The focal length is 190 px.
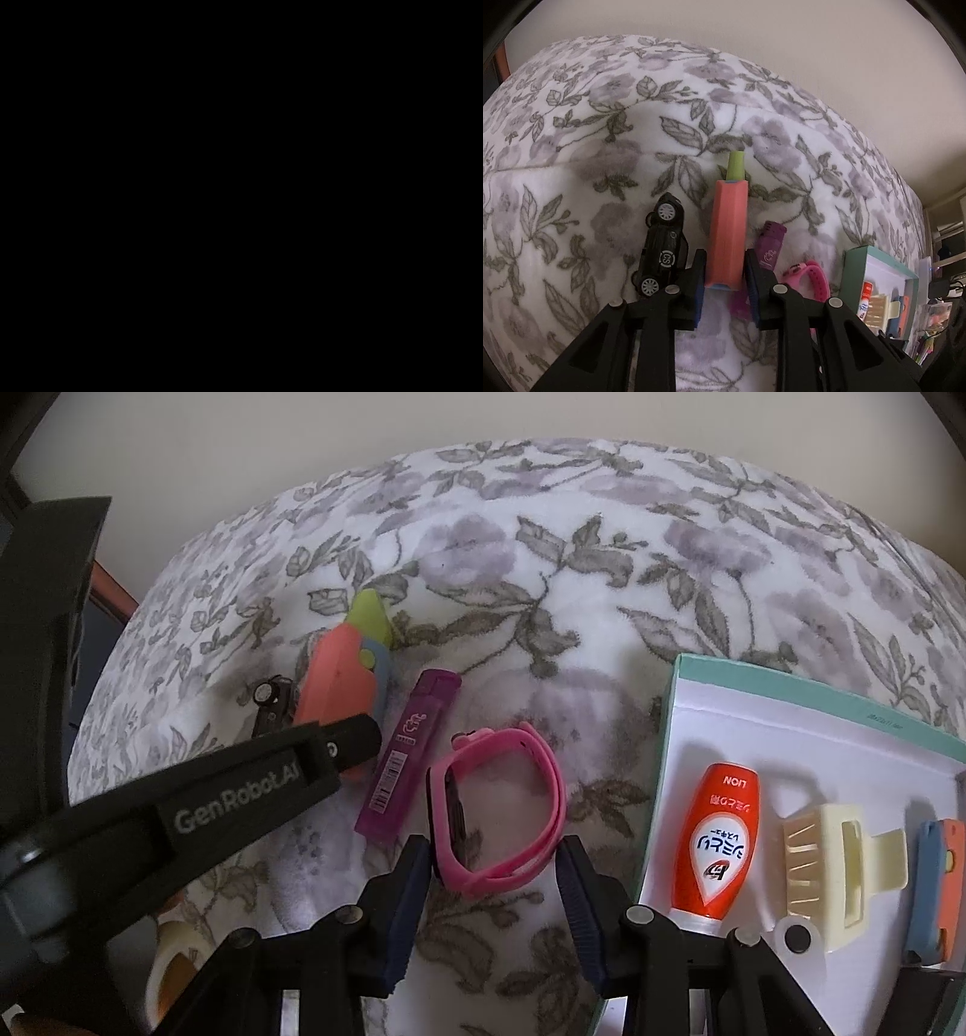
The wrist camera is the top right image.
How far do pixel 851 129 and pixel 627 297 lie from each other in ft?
1.332

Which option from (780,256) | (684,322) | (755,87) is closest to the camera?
(684,322)

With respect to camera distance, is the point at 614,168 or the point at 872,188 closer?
the point at 614,168

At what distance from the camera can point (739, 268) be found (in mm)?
102

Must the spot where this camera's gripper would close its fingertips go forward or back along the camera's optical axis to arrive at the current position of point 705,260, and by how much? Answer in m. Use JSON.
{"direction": "back", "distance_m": 0.027}

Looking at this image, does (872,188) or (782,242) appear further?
(872,188)

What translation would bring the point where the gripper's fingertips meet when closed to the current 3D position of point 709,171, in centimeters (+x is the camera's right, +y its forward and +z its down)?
(-1.1, 2.2, -6.4)

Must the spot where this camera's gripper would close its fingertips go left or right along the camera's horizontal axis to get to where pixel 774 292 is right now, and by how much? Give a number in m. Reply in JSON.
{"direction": "right", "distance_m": 0.023}

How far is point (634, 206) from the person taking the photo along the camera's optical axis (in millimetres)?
131

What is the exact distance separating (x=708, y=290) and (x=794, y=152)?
6.50 inches

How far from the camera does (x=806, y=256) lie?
0.156 m

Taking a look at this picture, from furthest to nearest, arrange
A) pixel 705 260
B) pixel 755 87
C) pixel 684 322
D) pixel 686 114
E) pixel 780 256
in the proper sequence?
pixel 755 87 → pixel 686 114 → pixel 780 256 → pixel 705 260 → pixel 684 322

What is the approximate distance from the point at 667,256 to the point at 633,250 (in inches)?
1.54

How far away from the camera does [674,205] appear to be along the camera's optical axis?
0.109 metres

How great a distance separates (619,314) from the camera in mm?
58

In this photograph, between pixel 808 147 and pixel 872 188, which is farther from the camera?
pixel 872 188

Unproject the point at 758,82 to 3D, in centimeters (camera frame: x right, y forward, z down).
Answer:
(5.4, 23.2, -18.9)

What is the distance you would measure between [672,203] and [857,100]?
0.376 metres

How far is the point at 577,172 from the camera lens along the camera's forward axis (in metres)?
0.118

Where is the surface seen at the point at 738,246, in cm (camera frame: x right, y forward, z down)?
(0.8, 10.4, 2.2)

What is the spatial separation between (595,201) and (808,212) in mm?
193

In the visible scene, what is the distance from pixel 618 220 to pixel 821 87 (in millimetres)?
371

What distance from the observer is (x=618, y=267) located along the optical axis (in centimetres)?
11.3

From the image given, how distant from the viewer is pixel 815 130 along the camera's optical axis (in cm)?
21.9

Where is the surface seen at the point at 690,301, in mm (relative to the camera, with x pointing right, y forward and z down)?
(-15, 74, 42)

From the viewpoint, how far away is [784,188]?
17.3 centimetres

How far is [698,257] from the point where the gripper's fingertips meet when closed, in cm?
3.0
